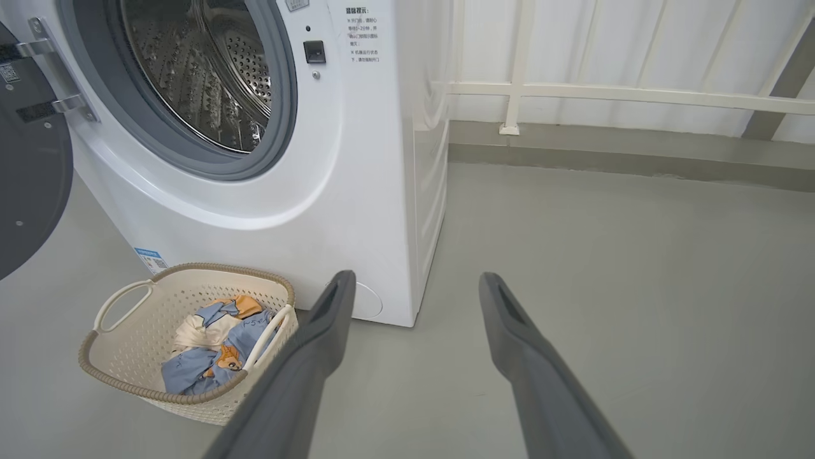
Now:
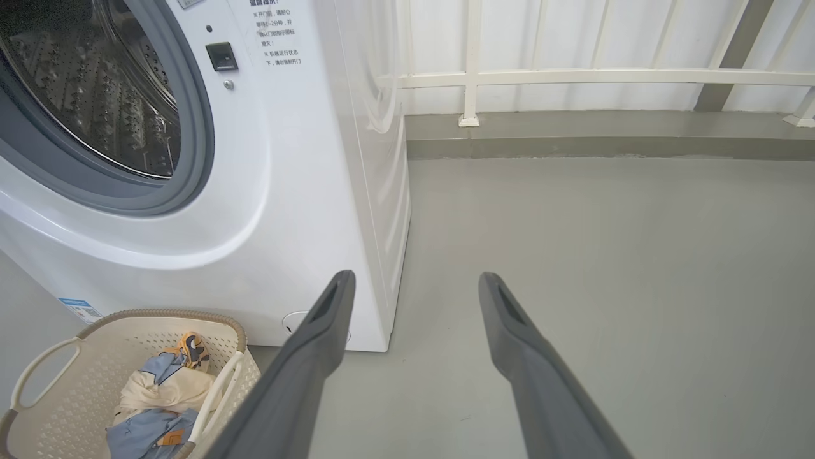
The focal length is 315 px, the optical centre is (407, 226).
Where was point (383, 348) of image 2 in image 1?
[410, 324]
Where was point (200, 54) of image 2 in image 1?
[297, 48]
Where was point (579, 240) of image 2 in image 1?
[607, 252]
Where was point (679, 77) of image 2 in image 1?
[728, 102]
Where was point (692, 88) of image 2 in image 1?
[741, 115]
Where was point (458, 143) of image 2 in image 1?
[497, 150]
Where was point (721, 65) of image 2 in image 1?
[771, 93]
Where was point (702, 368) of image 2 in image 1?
[717, 383]
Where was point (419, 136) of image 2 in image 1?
[460, 140]
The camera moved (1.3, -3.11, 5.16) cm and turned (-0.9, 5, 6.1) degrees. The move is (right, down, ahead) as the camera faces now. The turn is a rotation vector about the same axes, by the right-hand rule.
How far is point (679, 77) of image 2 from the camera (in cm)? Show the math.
Match in image 1: (728, 102)
Lens distortion: too large to triangulate
Depth by eye ≈ 94.2 cm
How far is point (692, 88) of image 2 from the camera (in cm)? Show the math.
Match in image 1: (741, 115)
Lens distortion: too large to triangulate
Depth by eye ≈ 103.5 cm
